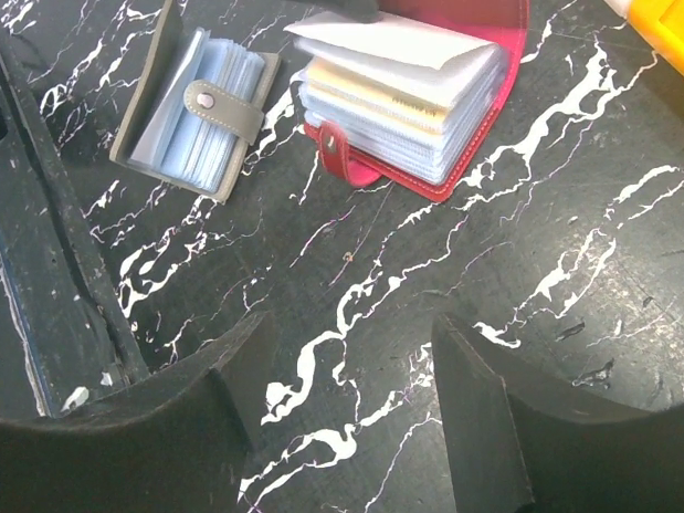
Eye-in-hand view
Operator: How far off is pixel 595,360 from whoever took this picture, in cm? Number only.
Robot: 20.9
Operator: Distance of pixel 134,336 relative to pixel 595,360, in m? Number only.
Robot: 0.292
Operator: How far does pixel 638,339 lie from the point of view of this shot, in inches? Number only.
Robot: 8.0
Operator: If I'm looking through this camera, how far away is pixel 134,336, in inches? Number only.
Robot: 13.5
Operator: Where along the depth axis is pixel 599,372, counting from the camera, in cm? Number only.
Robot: 20.7
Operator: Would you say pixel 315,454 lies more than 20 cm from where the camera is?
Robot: yep
